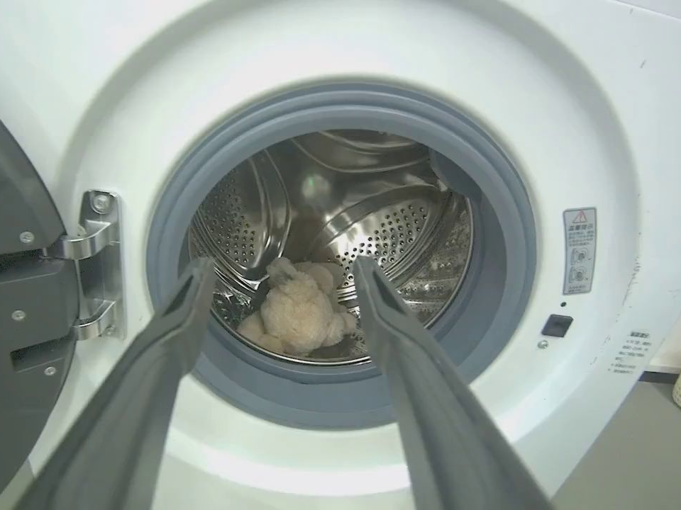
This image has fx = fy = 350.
Q: Camera distance of the surface at (127,56) (centimetres)?
A: ~19.6 cm.
Q: Let me know the depth of the surface at (635,210). (Unit: centimetres)
A: ~28.4 cm.
Q: So which is further, the surface at (30,321) or the surface at (149,284)?
A: The surface at (149,284).
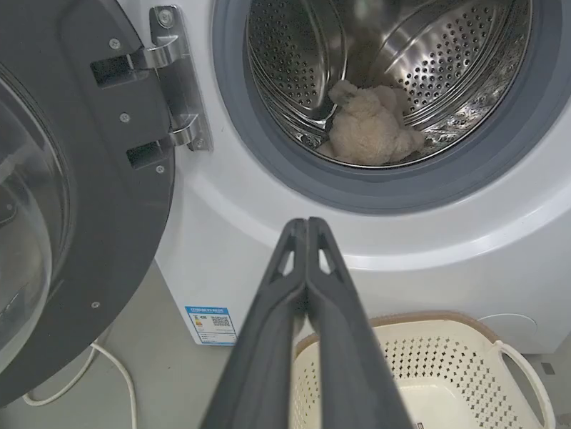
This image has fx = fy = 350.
Q: Camera distance of the surface at (522,87) (centimetres)?
A: ~33.5 cm.
Q: Let me know the depth of the surface at (116,286). (Unit: centimetres)
A: ~36.6 cm.
Q: So which is further, the surface at (412,229) or the surface at (423,365)?
A: The surface at (423,365).
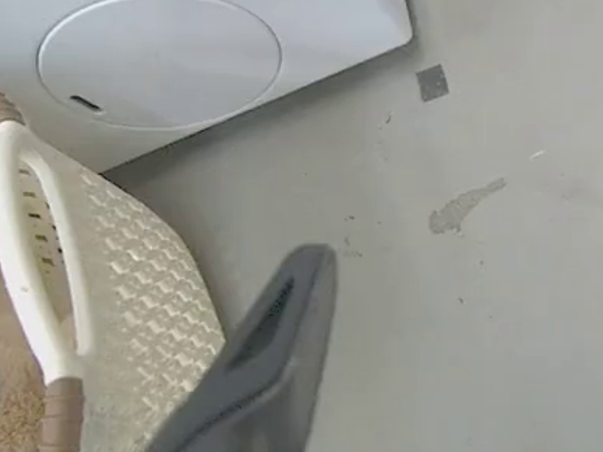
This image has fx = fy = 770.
Q: Camera distance of the surface at (343,175) (centimetres)?
A: ~43.3 cm.
Q: Let me know the depth of the surface at (433,290). (Unit: centimetres)
A: ~38.6 cm.
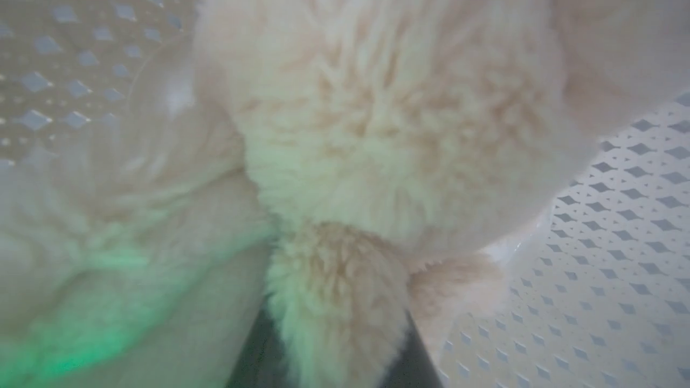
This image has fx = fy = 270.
Q: Camera distance of the surface at (618,222) (centimetres)?
A: ~14.2 cm.
Q: Let me know the depth of the surface at (574,190). (Unit: centimetres)
A: ~16.3 cm.
